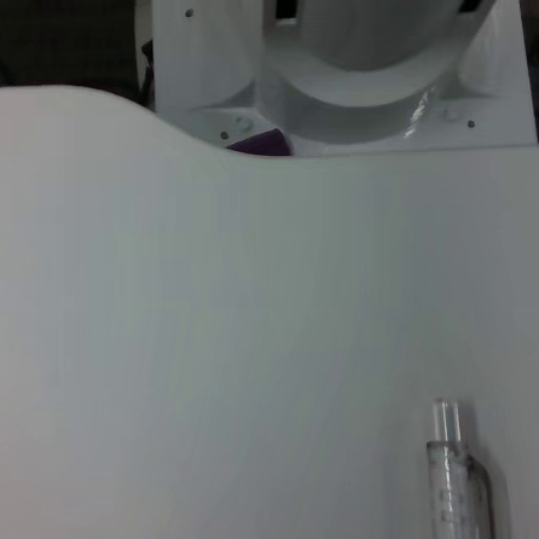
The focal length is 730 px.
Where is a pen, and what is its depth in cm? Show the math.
Pixel: (461, 509)
Edge pixels: (430, 492), (491, 487)
Size in the image = √((491 − 430)² + (492 − 487)²) = 61 px
Physical size ≈ 1.7 cm
Distance from the camera = focal length × physical size / size in the image = 730 × 1.7 / 61 = 20.3 cm
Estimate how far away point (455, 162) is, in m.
0.217
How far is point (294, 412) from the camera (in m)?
0.200
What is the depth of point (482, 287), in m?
0.210
